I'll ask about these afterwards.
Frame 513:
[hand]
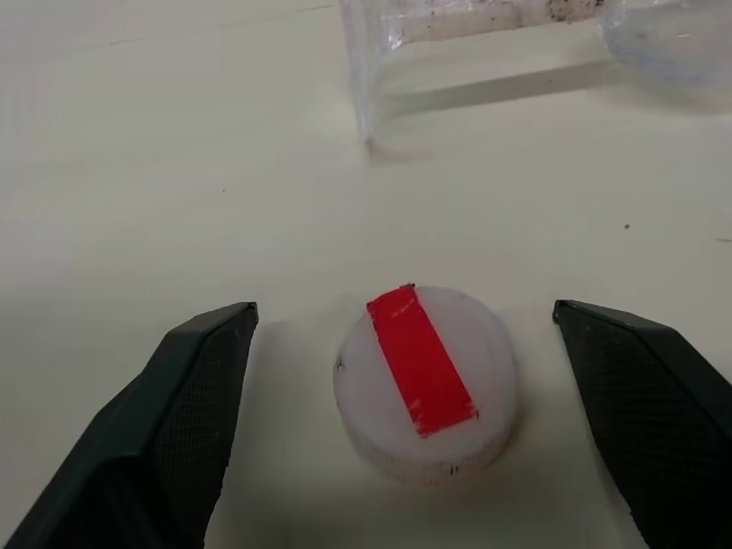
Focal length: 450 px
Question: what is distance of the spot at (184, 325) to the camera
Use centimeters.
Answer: Around 8.1 cm.

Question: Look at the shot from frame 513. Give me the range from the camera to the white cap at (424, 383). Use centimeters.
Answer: Roughly 8.2 cm.

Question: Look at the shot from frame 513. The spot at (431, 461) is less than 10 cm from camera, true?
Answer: Yep.

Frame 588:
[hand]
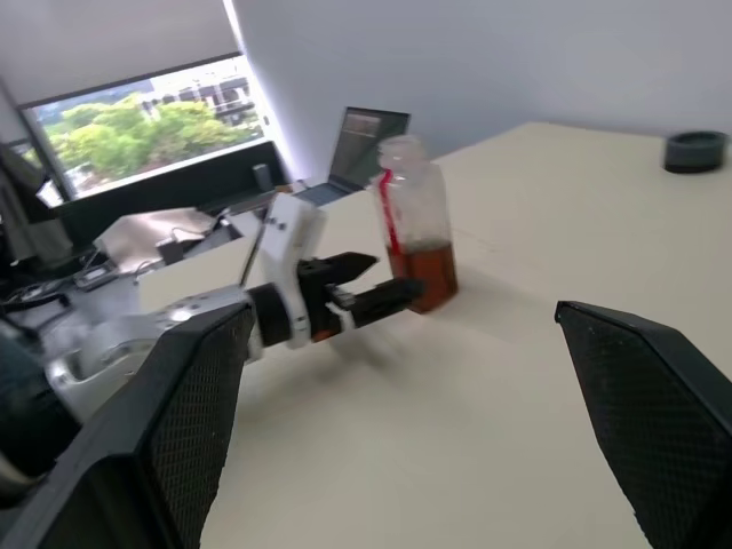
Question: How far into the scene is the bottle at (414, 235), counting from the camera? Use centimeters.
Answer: The depth is 40.3 cm.

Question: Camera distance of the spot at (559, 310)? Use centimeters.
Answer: 10.3 cm, roughly.

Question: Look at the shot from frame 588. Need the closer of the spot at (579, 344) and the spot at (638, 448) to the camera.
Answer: Closer: the spot at (638, 448)

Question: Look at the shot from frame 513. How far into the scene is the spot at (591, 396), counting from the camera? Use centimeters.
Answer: Somewhere near 8.2 cm.

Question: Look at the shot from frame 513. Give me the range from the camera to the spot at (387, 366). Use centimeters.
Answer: It's 8.8 cm away.

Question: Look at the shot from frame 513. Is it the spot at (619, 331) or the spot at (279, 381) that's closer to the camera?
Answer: The spot at (619, 331) is closer.

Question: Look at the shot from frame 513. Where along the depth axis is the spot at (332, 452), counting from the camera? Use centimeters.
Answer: The camera is 9.1 cm from the spot at (332, 452).

